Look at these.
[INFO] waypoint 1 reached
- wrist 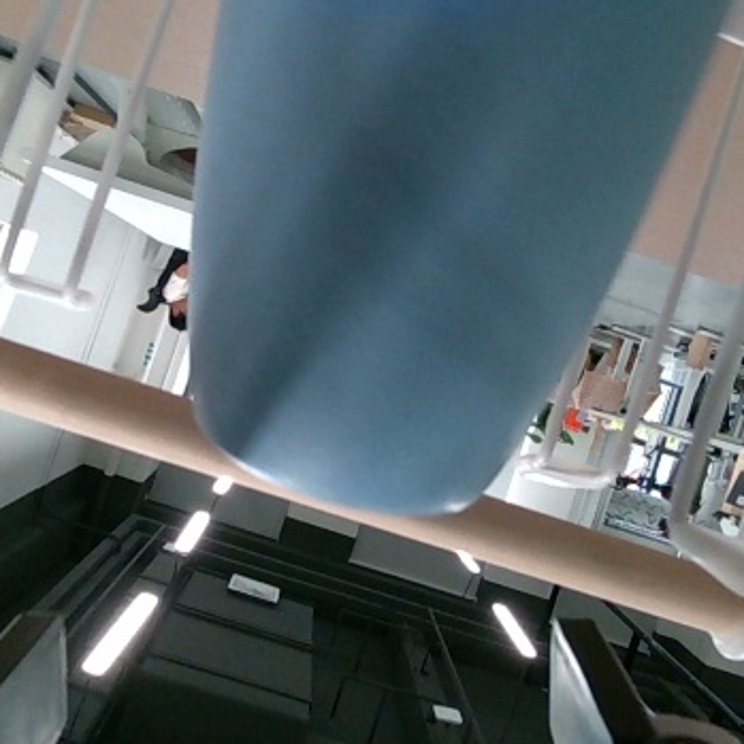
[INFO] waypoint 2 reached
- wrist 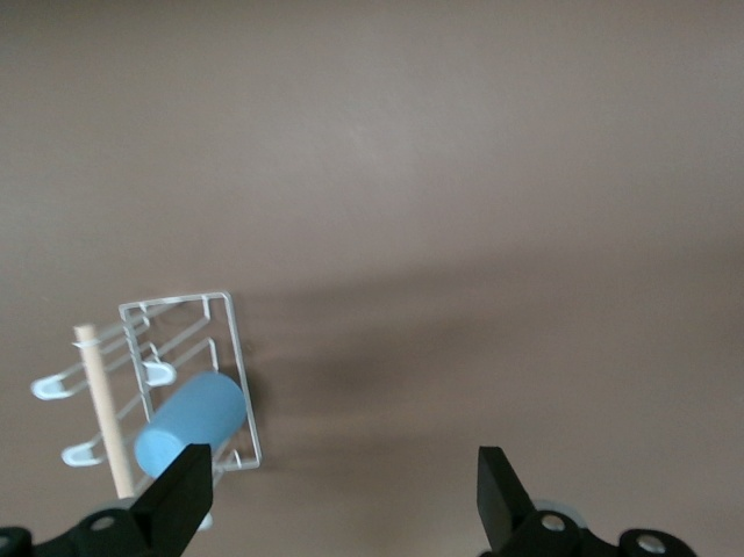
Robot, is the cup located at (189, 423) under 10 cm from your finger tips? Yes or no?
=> no
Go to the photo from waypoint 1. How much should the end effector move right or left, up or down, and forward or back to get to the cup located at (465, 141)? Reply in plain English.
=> It needs 2.4 cm to the right, 9.0 cm up and 4.5 cm back.
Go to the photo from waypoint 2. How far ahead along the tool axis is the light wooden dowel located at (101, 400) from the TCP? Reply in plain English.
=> The light wooden dowel located at (101, 400) is 21.8 cm ahead.
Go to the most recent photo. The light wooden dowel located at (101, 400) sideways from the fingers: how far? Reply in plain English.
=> I'd say 22.7 cm to the left.
